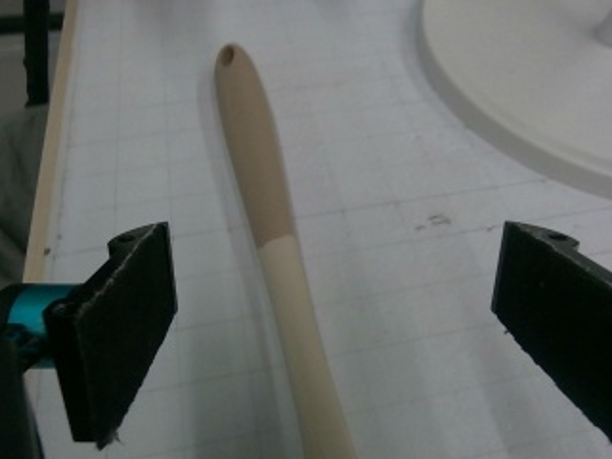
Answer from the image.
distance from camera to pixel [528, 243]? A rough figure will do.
90 mm.
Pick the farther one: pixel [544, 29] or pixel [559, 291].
Pixel [544, 29].
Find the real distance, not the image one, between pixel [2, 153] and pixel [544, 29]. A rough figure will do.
371 mm.
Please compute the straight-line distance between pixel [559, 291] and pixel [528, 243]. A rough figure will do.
13 mm.
